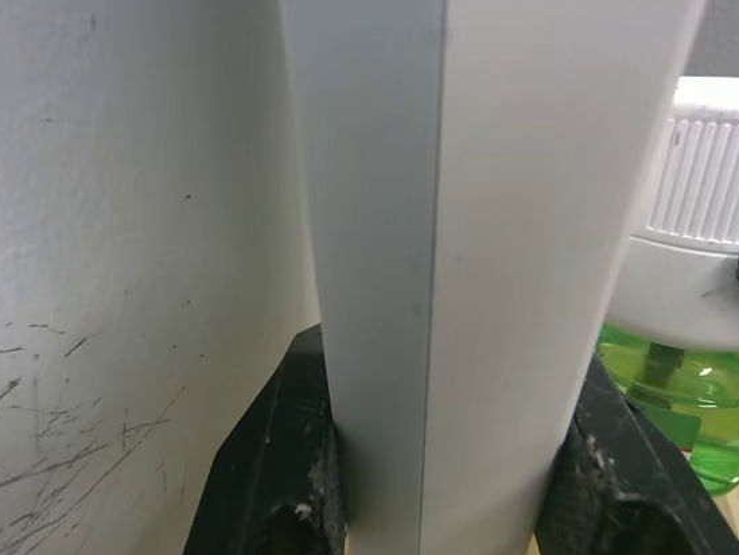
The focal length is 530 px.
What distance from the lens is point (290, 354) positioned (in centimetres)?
7.6

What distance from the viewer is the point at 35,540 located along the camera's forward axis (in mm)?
84

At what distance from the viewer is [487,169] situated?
0.049 meters

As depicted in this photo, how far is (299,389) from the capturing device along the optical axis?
0.068 metres

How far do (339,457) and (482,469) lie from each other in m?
0.018

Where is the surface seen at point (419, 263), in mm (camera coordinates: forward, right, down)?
(51, 5, -1)

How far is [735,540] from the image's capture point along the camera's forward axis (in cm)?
5.5

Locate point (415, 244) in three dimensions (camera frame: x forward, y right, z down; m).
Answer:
(0.050, 0.004, -0.003)

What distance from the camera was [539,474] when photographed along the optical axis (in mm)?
64

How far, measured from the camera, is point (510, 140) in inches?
1.90

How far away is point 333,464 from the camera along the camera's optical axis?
64mm

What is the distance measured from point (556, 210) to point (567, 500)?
0.036 meters

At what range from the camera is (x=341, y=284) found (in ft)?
0.181

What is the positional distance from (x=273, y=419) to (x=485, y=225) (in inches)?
1.36

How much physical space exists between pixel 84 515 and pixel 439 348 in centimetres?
7.7

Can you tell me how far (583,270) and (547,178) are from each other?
0.034 feet

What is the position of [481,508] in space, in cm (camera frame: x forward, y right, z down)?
(6.5, 1.4, 2.9)
